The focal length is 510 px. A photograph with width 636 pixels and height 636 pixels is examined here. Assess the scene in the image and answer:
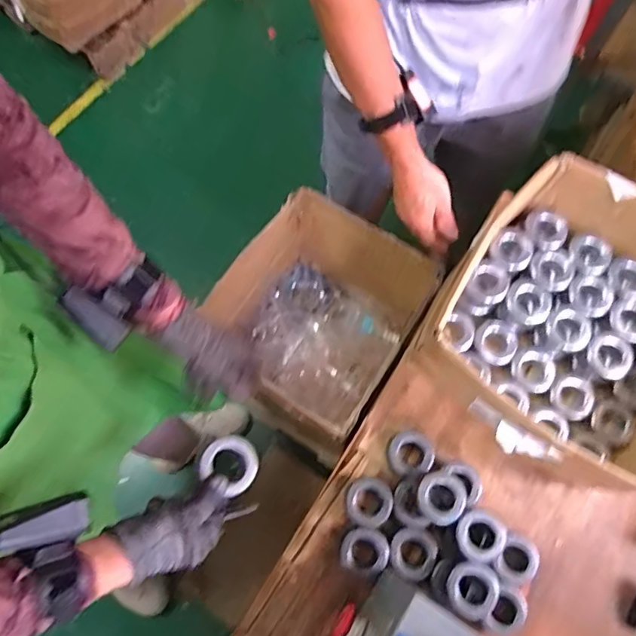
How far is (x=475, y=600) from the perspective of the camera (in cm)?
61.6

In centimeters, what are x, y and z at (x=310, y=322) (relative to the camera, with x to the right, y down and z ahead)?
(-1.4, 0.8, 97.8)

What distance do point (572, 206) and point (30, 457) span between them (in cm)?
75.5

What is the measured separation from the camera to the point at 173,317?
20.08 inches

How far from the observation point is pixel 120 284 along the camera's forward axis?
488mm

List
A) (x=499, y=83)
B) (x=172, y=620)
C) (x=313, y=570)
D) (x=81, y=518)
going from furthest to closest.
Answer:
(x=172, y=620), (x=499, y=83), (x=313, y=570), (x=81, y=518)

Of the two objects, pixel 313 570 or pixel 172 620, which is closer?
pixel 313 570

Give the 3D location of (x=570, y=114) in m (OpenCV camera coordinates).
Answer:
(0.798, -0.643, 1.614)

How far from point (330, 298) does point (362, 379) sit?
0.576 feet

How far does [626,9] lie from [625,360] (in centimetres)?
124.2

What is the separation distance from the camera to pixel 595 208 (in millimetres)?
719

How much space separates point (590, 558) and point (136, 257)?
697mm

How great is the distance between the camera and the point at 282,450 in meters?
1.360

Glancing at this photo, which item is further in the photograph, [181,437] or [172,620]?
[172,620]

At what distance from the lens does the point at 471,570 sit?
2.018ft

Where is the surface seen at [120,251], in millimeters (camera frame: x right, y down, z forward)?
(-182, -62, 471)

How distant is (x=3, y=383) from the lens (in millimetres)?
432

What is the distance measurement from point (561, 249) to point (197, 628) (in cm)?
128.1

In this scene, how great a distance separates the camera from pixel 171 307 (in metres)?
0.505

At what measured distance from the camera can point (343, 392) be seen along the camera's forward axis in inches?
37.98

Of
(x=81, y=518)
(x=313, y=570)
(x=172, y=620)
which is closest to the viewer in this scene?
(x=81, y=518)

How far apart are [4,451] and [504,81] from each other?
0.783 metres

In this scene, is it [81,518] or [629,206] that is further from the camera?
[629,206]
